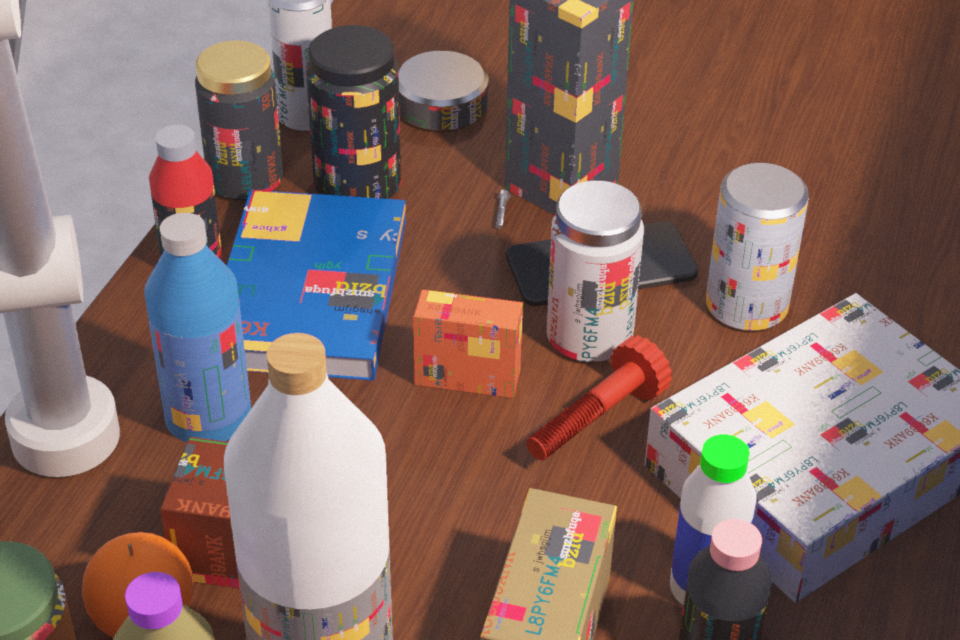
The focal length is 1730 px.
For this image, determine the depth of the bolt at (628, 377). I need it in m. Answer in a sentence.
The bolt at (628, 377) is at a depth of 1.27 m.

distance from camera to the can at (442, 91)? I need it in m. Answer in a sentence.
The can at (442, 91) appears at a camera distance of 1.53 m.

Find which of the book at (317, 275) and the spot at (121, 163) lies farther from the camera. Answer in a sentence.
Between the book at (317, 275) and the spot at (121, 163), the greater distance from the camera belongs to the spot at (121, 163).

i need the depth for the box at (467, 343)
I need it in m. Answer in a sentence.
From where the picture was taken, the box at (467, 343) is about 1.27 m away.

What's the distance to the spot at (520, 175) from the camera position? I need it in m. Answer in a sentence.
From the look of it, the spot at (520, 175) is 1.46 m from the camera.

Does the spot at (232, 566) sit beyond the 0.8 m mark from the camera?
yep

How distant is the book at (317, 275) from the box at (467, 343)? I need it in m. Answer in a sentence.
The distance from the box at (467, 343) to the book at (317, 275) is 0.16 m.

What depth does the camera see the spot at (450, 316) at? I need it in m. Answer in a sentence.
The spot at (450, 316) has a depth from the camera of 1.26 m.

